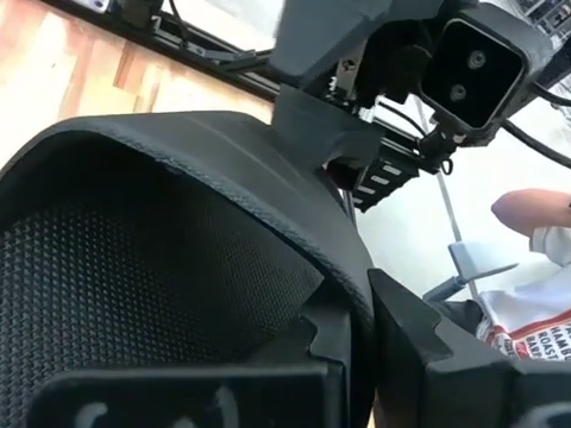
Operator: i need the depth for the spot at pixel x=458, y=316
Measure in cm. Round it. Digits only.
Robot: 92
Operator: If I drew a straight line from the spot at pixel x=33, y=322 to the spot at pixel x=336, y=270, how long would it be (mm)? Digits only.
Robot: 98
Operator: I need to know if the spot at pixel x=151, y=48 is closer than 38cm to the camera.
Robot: Nope
